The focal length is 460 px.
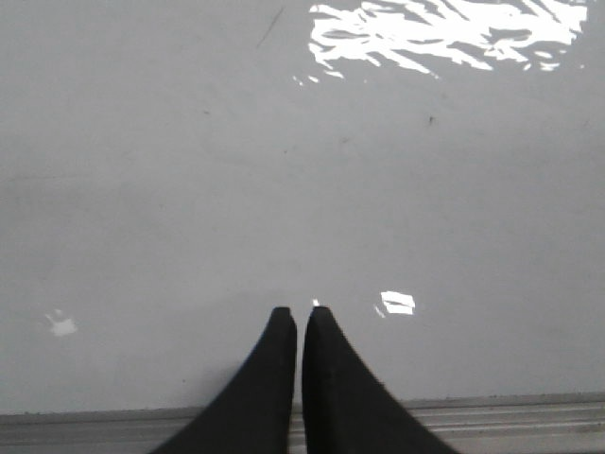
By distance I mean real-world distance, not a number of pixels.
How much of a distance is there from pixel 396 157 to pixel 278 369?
3.91 inches

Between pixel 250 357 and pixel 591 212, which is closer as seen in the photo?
pixel 250 357

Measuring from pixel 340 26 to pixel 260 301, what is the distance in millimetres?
100

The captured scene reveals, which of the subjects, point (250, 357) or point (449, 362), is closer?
point (250, 357)

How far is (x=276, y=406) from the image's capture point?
7.2 cm

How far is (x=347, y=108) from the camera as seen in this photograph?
164mm

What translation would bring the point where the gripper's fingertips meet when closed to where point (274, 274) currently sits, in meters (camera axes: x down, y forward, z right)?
(-0.011, 0.041, -0.009)

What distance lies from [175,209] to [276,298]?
4.6cm

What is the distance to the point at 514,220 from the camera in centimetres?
16.2

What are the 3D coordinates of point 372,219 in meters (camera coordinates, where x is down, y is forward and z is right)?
(0.004, 0.160, 0.024)

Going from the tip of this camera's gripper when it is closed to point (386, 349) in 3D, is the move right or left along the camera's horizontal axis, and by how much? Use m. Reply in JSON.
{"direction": "right", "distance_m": 0.028}

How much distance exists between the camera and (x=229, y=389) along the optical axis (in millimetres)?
77

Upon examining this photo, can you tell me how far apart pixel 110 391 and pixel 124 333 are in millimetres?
18

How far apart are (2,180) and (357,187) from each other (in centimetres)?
12.0

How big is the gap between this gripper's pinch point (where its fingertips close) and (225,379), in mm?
51

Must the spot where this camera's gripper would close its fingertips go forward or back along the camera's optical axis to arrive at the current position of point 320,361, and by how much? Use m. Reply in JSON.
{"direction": "back", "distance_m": 0.030}

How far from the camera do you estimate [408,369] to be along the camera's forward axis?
0.511 feet

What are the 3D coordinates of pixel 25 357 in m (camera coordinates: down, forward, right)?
(0.048, 0.151, -0.089)

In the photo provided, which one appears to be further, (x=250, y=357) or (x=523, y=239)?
(x=523, y=239)

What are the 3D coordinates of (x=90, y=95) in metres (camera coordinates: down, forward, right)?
(-0.039, 0.161, -0.073)

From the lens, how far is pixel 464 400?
0.509ft

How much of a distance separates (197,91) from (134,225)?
0.051m

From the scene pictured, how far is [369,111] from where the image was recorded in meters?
0.164

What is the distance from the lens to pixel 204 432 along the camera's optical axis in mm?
65

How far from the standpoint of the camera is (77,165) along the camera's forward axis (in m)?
0.159
